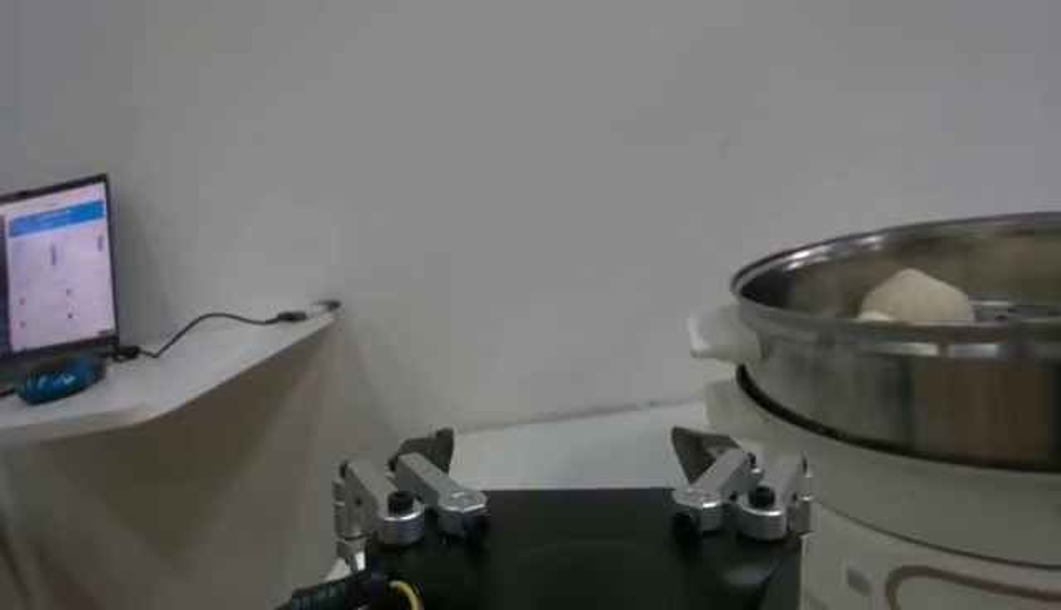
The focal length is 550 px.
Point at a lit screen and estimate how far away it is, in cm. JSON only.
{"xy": [62, 267], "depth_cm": 72.3}
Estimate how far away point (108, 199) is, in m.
0.722
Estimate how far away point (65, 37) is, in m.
0.696
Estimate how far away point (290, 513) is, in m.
0.845
